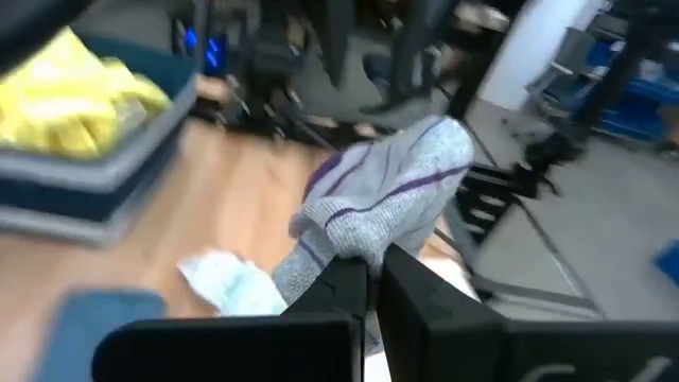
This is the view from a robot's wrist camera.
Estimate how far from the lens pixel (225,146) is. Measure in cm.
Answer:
About 59.6cm from the camera.
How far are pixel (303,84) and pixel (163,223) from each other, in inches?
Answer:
I get 14.1in.
